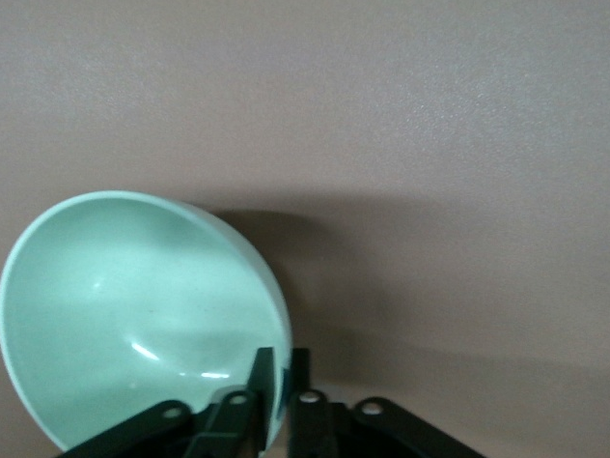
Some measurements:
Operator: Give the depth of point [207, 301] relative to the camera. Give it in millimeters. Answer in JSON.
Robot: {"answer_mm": 193}
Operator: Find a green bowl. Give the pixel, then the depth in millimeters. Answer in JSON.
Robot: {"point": [131, 307], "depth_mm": 197}
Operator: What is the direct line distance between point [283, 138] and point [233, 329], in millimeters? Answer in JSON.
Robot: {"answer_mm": 100}
